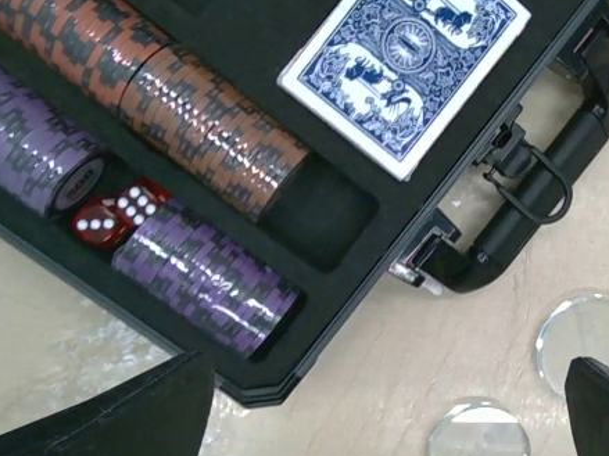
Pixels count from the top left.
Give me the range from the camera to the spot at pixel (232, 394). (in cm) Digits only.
27.3
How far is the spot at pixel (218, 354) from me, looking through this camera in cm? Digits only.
27.0
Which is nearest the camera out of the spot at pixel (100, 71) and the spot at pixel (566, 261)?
spot at pixel (100, 71)
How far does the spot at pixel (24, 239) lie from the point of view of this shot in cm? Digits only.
27.3
